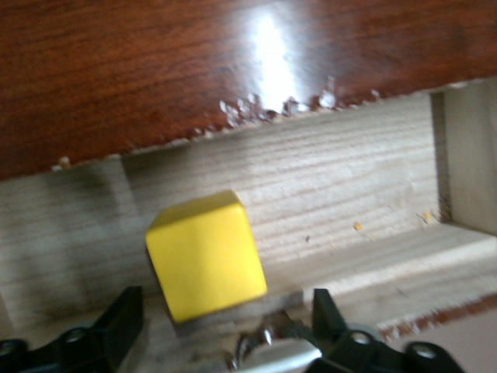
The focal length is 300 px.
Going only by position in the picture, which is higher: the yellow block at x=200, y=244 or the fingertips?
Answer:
the yellow block at x=200, y=244
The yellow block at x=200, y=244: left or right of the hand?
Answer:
left
